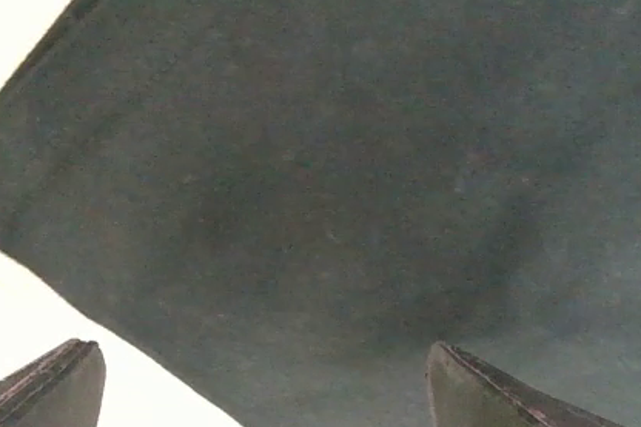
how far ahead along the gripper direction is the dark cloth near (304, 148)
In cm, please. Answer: Approx. 3.7 cm
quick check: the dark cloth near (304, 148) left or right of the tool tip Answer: Right
